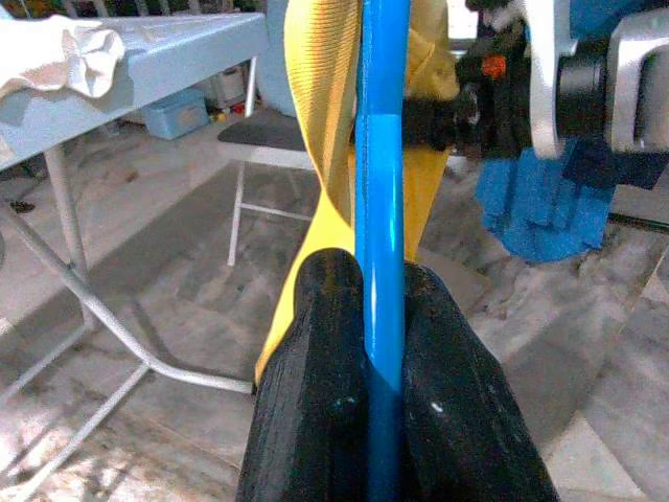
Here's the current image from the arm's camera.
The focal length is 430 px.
As seen in the photo, which lies farther from the camera: point <350, 364> or point <230, 367>?
A: point <350, 364>
B: point <230, 367>
Answer: B
As seen in the photo, which lies farther from the camera: point <64, 426> or point <254, 288>?
A: point <254, 288>
B: point <64, 426>
Answer: A
As seen in the photo, which lies farther from the camera: point <23, 329> or point <407, 30>?
A: point <23, 329>
B: point <407, 30>
Answer: A
How far away does point <50, 165> sit from the point where this was shot?
A: 30 cm
B: 60 cm
C: 118 cm
Answer: B
